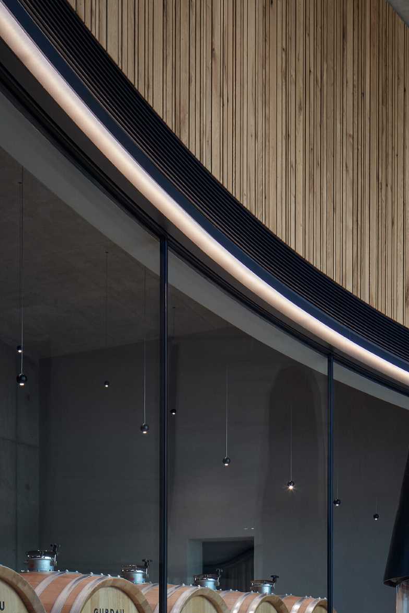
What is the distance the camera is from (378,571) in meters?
7.33

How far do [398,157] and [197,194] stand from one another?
3.41 m

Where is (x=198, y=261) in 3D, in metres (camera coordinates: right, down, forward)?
(-0.03, -0.22, 5.64)

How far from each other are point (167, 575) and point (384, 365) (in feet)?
10.4

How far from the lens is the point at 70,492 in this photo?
157 inches

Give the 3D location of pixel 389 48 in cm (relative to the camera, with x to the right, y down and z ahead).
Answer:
(127, -178, 796)

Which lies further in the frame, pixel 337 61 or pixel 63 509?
pixel 337 61

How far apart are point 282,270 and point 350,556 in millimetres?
2182

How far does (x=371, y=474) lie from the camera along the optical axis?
750cm

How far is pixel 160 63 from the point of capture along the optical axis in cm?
467

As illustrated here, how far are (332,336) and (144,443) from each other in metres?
2.45

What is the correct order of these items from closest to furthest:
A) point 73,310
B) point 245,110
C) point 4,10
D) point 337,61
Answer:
point 4,10 → point 73,310 → point 245,110 → point 337,61

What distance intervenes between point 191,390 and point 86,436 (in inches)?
51.7

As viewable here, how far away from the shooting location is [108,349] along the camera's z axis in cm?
452

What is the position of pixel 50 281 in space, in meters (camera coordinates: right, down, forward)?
(-0.56, -0.09, 4.10)

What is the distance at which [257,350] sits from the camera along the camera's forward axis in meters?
6.27

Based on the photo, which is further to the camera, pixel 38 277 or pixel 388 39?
pixel 388 39

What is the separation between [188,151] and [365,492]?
3401 mm

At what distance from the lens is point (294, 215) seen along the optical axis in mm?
6302

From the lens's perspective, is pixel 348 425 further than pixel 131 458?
Yes

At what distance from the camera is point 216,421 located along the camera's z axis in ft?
18.3

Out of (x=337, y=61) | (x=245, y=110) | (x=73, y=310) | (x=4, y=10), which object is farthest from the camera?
(x=337, y=61)

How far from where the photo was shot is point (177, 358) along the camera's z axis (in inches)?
209
